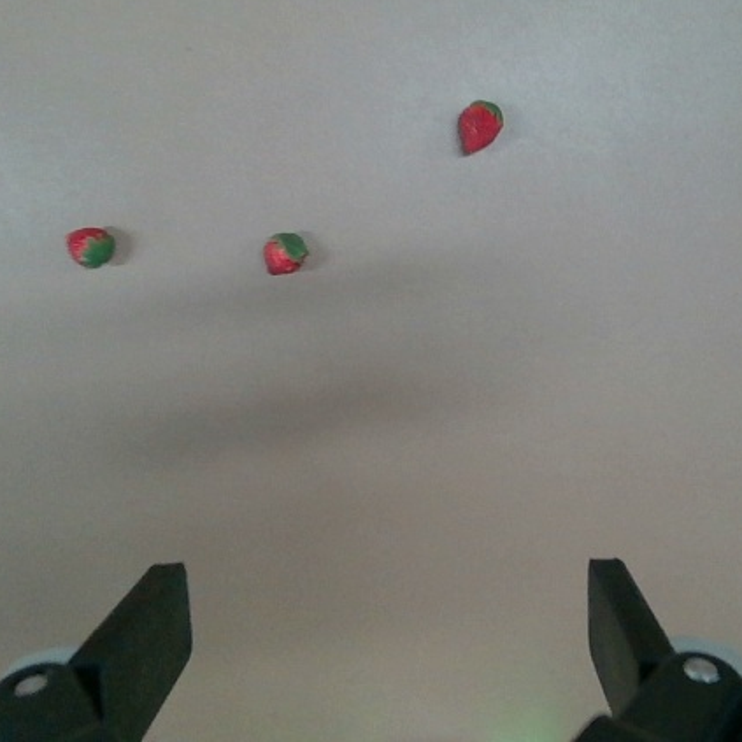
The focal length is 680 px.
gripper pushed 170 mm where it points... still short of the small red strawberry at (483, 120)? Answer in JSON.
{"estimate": true}

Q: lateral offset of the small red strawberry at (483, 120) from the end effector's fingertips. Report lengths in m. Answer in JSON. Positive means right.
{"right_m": 0.050}

